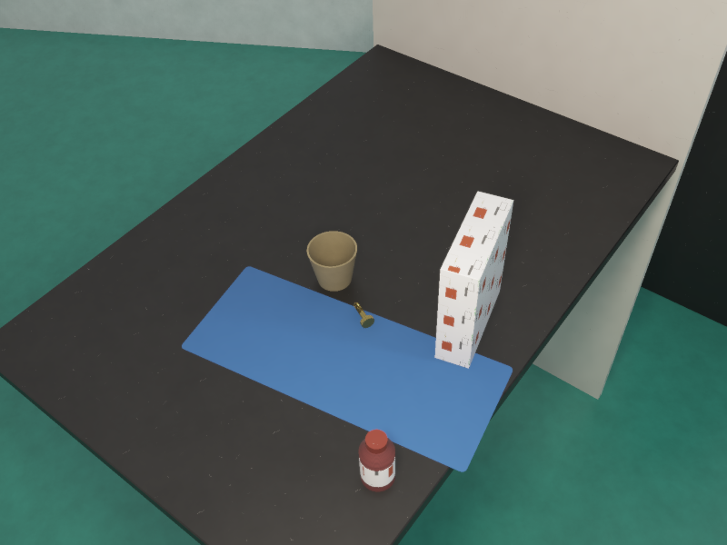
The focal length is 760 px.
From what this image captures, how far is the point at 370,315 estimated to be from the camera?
126.7 centimetres

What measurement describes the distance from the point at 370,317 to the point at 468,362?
179 mm

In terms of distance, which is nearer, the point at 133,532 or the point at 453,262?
the point at 453,262

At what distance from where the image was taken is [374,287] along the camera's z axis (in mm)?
1335

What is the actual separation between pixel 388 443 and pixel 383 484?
7.3 centimetres

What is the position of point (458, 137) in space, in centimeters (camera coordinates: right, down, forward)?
(20.1, -28.5, 160.5)

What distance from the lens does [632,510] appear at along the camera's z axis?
1.963 metres

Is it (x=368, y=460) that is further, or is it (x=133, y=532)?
(x=133, y=532)

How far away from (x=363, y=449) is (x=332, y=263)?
42.2cm

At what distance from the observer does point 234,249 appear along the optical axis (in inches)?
55.48

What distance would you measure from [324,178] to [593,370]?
1036 millimetres

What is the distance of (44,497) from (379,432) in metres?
1.403

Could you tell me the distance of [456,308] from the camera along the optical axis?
111.8 centimetres

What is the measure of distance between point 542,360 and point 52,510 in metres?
1.422

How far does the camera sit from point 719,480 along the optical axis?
2.010 m

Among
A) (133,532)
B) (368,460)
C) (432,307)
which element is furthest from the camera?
(133,532)

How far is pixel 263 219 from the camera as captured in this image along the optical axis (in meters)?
1.460

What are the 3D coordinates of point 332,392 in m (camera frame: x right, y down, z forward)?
(-0.049, 0.189, 1.193)

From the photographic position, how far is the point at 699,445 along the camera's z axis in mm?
2080

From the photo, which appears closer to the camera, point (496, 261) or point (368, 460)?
point (368, 460)

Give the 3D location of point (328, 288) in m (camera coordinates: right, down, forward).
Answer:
(-0.061, 0.028, 1.327)

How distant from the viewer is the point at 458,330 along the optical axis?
1153mm

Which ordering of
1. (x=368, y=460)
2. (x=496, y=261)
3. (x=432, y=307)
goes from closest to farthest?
(x=368, y=460)
(x=496, y=261)
(x=432, y=307)
